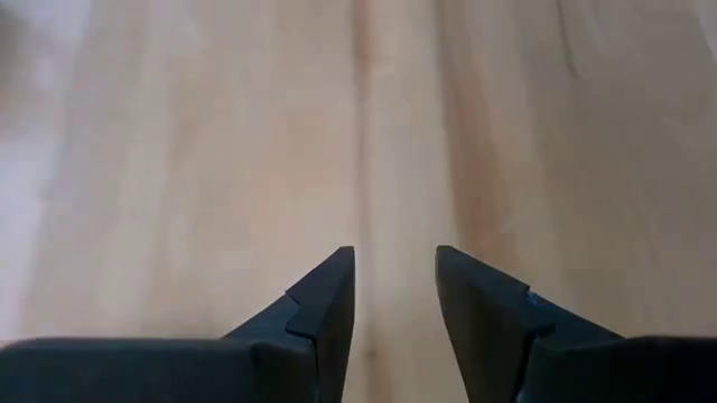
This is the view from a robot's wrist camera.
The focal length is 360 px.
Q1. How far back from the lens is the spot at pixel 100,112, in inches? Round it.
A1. 9in

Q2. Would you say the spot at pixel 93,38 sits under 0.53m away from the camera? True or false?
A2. true

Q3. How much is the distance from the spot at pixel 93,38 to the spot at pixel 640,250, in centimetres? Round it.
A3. 35cm

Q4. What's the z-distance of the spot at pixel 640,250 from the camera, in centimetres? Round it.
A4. 16cm

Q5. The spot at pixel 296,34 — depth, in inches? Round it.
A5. 9in

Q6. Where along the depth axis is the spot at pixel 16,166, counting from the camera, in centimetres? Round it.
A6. 22cm

